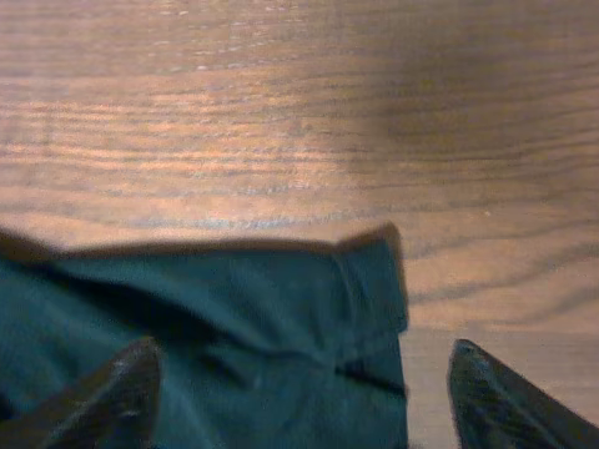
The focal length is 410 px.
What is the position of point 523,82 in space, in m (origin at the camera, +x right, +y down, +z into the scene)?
(0.115, -0.073, 0.205)

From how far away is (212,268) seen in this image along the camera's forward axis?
0.719ft

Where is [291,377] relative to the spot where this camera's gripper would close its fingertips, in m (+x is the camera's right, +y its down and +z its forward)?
(-0.005, 0.048, 0.124)

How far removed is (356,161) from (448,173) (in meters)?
0.048

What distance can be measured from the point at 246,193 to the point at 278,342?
82 millimetres

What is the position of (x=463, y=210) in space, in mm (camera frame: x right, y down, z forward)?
(86, -8, 210)

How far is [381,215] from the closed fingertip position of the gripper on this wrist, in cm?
13.2

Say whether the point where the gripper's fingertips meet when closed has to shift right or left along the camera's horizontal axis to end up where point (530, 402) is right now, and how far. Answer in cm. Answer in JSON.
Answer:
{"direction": "right", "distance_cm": 3.7}

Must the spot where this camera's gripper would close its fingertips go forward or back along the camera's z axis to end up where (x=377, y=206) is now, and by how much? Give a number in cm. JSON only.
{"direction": "forward", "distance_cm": 11.9}

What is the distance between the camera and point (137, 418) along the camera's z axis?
8.4cm

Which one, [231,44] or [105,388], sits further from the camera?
[231,44]

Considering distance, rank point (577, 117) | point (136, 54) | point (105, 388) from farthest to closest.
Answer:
point (136, 54) > point (577, 117) > point (105, 388)

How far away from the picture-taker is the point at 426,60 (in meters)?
0.210

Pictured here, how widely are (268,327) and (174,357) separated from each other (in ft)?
0.180

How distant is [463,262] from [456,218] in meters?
0.023

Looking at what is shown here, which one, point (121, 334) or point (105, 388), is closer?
point (105, 388)

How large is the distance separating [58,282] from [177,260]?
7.0 centimetres

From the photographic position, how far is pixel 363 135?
214 millimetres

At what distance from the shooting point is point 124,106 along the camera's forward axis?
22.5 centimetres

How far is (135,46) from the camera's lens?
22.4 centimetres

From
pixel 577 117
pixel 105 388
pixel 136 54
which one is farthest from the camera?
pixel 136 54

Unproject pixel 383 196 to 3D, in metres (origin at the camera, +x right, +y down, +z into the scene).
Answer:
(0.044, -0.015, 0.213)

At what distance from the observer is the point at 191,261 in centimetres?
22.0

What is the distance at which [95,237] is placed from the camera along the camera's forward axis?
8.98 inches

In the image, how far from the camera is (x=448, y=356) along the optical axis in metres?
0.212

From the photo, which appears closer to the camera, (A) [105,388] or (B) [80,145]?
(A) [105,388]

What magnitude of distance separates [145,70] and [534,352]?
0.258 m
